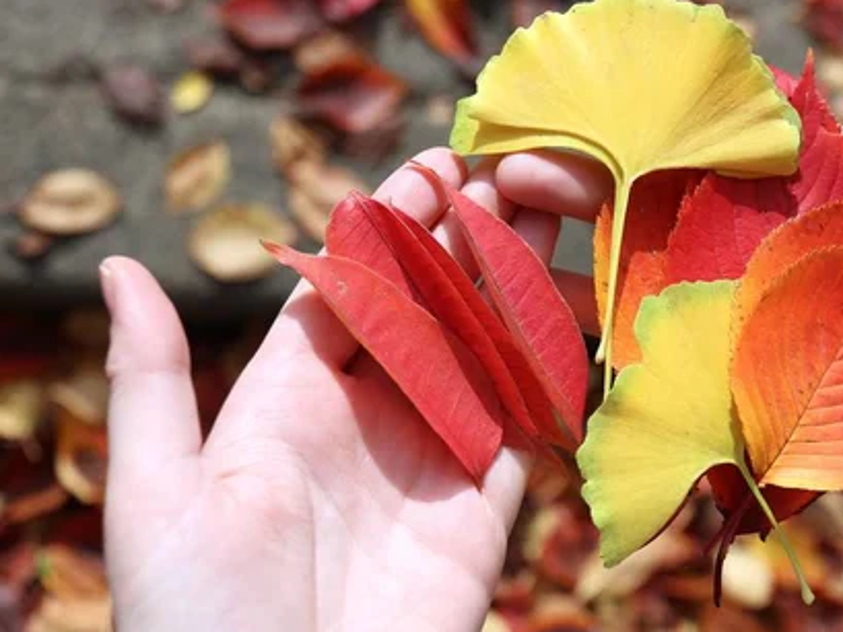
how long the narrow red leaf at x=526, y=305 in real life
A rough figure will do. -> About 3 in, I think.
